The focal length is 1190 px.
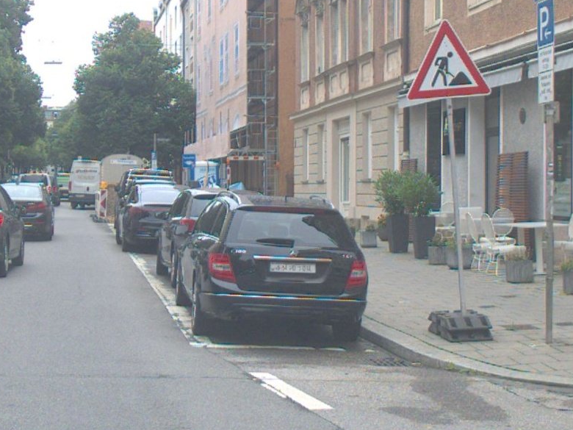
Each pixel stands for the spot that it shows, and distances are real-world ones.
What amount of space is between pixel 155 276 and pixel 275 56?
96.4 ft

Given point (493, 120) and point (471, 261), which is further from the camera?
point (493, 120)

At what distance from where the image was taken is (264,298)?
11633 mm

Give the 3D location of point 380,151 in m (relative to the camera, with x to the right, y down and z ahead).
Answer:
(2.49, -1.62, 32.05)

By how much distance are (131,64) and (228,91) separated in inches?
861

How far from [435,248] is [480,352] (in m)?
10.1

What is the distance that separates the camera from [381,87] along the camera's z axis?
31.4 metres

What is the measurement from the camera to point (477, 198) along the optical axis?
2506 centimetres

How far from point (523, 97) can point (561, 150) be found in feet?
6.68

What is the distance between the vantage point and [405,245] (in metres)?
24.8

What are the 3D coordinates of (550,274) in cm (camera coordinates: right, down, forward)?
(394, 84, 1847)

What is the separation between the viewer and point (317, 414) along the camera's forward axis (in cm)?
824

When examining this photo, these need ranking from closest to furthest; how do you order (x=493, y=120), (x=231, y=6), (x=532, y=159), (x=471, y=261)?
(x=471, y=261) < (x=532, y=159) < (x=493, y=120) < (x=231, y=6)

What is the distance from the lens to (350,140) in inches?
1485

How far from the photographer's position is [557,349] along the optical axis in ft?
37.0

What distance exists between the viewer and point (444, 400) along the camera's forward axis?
29.6 ft

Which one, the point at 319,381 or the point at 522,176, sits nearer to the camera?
the point at 319,381

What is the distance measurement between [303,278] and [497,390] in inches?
109

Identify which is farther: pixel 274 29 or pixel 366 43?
pixel 274 29

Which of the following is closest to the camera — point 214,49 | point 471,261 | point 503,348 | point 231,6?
point 503,348

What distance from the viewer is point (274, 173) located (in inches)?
1935

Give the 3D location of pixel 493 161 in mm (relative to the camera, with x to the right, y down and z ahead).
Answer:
(4203, -1060, 24977)

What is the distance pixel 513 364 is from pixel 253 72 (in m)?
44.9
